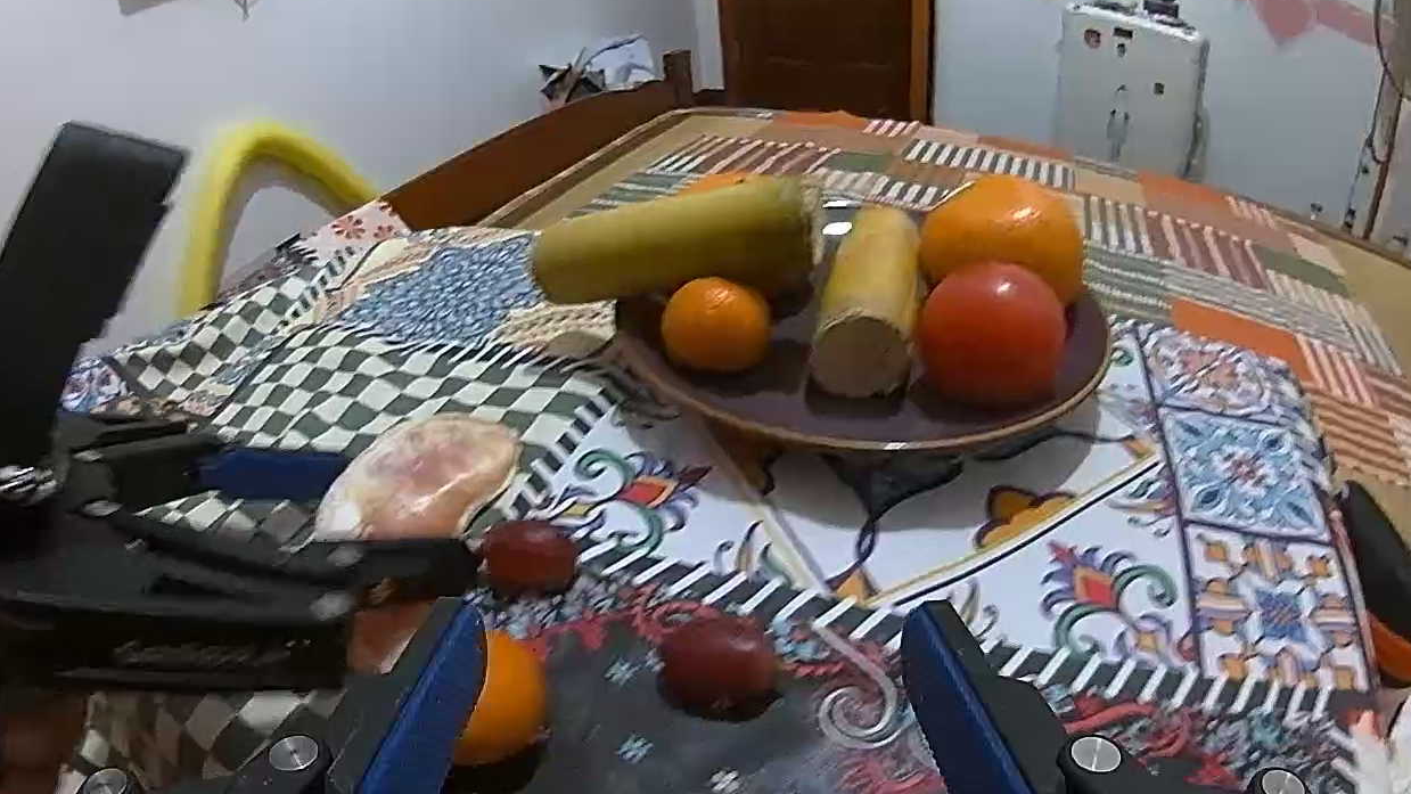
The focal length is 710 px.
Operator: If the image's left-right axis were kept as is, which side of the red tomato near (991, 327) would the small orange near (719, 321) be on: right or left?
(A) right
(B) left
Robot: B
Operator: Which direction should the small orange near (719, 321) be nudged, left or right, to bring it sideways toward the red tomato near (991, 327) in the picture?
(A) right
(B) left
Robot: A
